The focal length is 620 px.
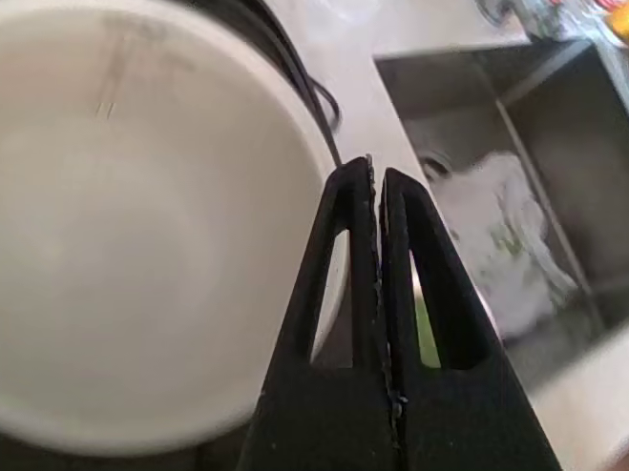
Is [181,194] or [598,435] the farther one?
[598,435]

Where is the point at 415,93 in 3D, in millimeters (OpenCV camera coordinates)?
(144, -202, 876)

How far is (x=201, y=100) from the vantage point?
1.325ft

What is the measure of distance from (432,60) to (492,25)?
119 mm

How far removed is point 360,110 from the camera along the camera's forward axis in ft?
2.155

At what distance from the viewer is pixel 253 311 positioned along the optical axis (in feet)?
1.210

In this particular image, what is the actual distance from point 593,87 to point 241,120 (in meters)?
0.786

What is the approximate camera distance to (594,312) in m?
1.030

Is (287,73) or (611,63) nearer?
(287,73)

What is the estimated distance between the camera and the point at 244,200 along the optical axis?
41.1cm

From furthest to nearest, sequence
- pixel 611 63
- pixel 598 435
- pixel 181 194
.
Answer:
pixel 611 63 → pixel 598 435 → pixel 181 194

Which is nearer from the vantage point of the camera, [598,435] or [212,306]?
[212,306]

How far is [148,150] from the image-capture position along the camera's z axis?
426 millimetres

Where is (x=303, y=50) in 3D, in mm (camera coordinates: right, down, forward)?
(-12, -195, 644)

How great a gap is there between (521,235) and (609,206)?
0.146 metres

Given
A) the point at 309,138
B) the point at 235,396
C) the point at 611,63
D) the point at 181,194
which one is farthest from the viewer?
the point at 611,63

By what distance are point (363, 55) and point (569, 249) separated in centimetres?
58.7

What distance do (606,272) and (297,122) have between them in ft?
2.722

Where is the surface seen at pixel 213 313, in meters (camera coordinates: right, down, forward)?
(-0.063, 0.048, 0.386)

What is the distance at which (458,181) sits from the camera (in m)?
0.971

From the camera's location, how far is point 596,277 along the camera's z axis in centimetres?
104.4

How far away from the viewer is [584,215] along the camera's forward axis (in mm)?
1043

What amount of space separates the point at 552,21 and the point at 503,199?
313 millimetres
